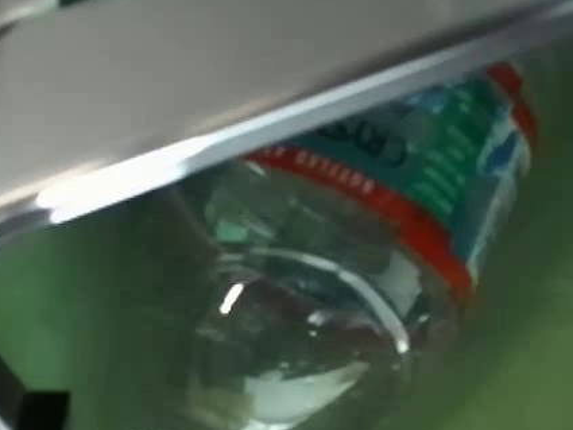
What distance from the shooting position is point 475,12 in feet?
0.40

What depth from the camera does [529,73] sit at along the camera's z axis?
201mm

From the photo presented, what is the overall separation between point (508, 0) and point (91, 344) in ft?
0.30

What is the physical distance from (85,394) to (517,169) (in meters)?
0.09

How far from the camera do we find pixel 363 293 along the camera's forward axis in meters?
0.17

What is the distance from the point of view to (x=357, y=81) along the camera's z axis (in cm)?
12.0

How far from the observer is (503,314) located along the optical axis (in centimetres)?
20.8

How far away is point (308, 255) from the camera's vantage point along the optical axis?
0.17 m

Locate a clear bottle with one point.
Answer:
[309, 332]

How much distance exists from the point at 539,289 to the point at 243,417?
0.07 m

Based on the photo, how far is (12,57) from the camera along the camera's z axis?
0.15 metres

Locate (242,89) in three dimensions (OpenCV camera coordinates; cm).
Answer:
(-0.6, -1.5, 12.6)

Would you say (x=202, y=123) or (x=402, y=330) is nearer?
(x=202, y=123)

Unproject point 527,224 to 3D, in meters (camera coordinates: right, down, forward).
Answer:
(0.050, 0.003, 0.221)

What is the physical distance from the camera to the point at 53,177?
128mm

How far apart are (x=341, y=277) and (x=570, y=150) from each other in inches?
3.24

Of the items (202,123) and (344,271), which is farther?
(344,271)
